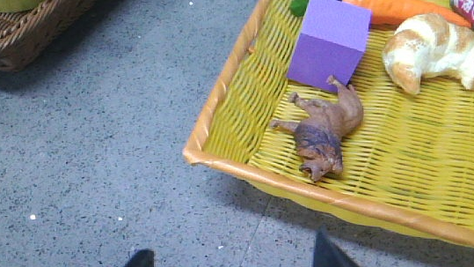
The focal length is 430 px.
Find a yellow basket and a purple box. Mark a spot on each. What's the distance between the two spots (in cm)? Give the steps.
Yellow basket: pixel (428, 159), depth ≈ 38.3 cm
Purple box: pixel (331, 45), depth ≈ 38.8 cm
Difference in the image plane ≈ 13.2 cm
Depth difference = 38.8 - 38.3 = 0.5 cm
Total distance = sqrt(difference in the image plane^2 + depth difference^2) = sqrt(13.2^2 + 0.5^2) = 13.2 cm
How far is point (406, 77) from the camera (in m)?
0.41
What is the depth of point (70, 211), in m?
0.37
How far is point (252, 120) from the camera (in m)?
0.39
